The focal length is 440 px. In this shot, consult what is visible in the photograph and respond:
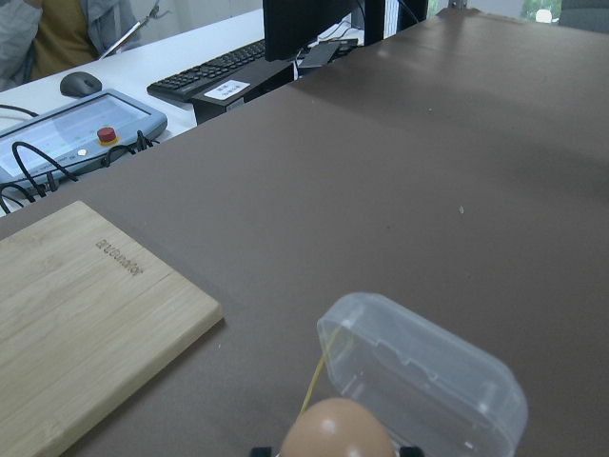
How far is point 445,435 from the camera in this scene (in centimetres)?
26.1

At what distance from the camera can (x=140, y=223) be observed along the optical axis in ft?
1.584

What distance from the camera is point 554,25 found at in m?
0.958

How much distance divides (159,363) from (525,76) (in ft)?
2.407

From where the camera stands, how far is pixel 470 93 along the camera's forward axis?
705 millimetres

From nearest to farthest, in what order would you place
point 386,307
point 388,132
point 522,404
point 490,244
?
point 522,404 → point 386,307 → point 490,244 → point 388,132

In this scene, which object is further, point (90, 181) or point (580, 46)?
point (580, 46)

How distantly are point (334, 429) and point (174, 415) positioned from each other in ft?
0.650

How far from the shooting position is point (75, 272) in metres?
0.403

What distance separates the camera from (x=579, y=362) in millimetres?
335

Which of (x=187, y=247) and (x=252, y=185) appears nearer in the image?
(x=187, y=247)

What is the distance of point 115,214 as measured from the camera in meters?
0.496

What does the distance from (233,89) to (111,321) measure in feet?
1.921

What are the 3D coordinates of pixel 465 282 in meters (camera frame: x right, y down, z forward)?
(0.146, 0.046, 0.402)

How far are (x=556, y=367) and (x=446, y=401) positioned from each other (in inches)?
5.12

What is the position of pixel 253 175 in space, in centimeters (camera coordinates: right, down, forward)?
(-6.3, -6.9, 54.7)

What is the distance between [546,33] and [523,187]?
0.596 metres

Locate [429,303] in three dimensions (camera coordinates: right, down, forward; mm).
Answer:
(108, 63, 384)

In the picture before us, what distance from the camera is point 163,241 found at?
1.503 ft

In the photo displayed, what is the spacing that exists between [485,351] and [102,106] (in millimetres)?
849

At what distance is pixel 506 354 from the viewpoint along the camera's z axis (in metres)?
0.343

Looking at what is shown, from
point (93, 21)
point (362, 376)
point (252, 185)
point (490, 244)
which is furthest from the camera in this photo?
point (93, 21)

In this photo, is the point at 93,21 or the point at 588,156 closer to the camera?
the point at 588,156
